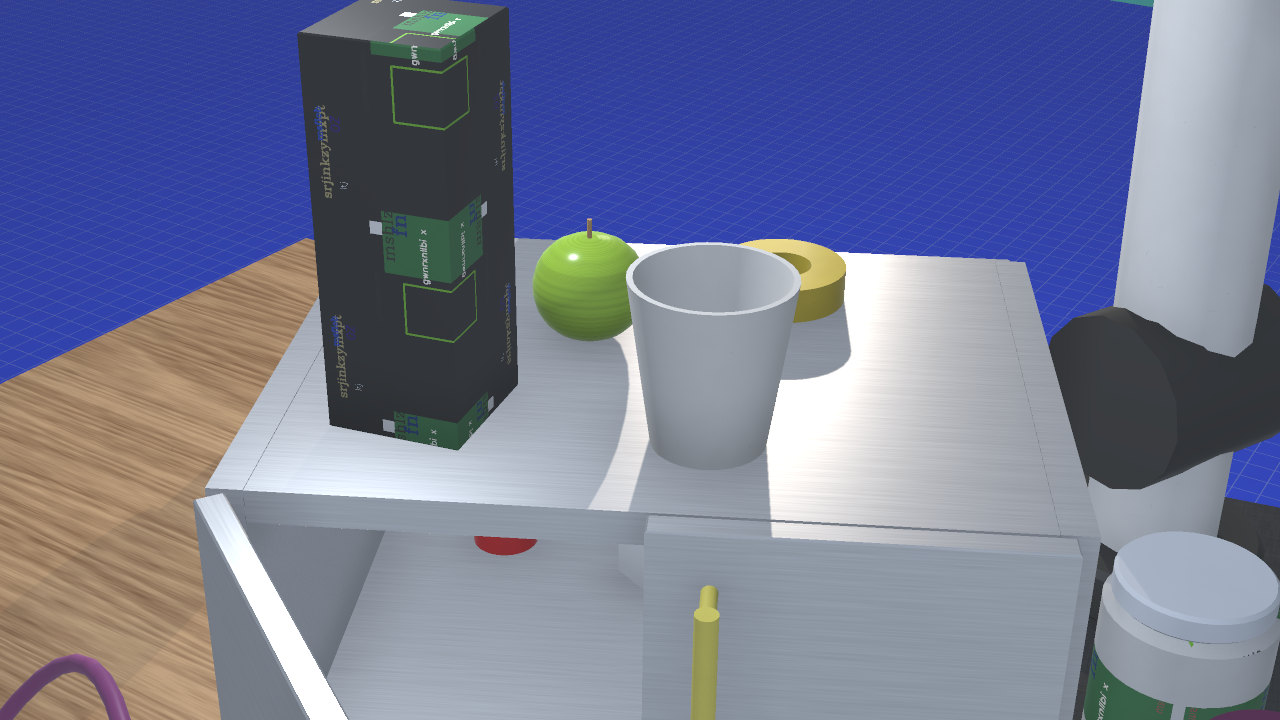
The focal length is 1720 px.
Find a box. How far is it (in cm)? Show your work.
Pixel: (413, 214)
Opposite edges: (313, 227), (513, 222)
Size in the image = √((513 - 313)² + (227 - 222)²) = 200 px
Actual size ≈ 9.4 cm
Depth = focal length · actual size / size in the image = 1720 · 9.4 / 200 = 80.8 cm
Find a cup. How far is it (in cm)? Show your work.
Pixel: (711, 354)
Opposite edges: (713, 242), (713, 469)
Size in the image = 469 - 242 = 227 px
Actual size ≈ 10.7 cm
Depth = focal length · actual size / size in the image = 1720 · 10.7 / 227 = 81.1 cm
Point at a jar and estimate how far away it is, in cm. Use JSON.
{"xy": [1183, 631], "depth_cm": 83.8}
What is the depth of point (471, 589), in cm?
100.9
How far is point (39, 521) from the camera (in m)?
1.10
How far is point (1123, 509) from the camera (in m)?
1.01
